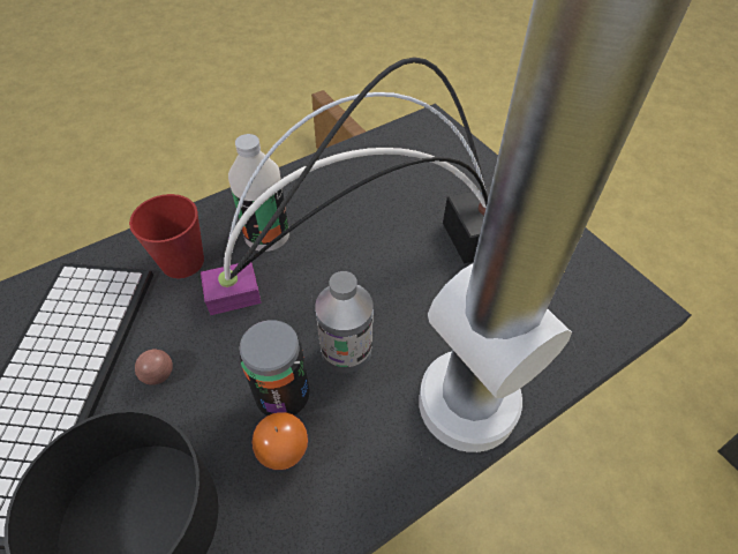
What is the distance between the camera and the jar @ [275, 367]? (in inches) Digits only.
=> 21.0
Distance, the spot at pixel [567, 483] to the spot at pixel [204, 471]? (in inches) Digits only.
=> 43.9
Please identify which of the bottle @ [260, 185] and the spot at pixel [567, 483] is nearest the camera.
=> bottle @ [260, 185]
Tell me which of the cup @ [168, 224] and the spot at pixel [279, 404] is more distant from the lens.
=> cup @ [168, 224]
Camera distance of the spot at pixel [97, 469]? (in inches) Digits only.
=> 23.2
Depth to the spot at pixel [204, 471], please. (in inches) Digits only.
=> 21.1
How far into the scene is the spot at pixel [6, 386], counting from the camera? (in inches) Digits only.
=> 25.0
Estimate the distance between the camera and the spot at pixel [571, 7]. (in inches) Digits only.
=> 9.2
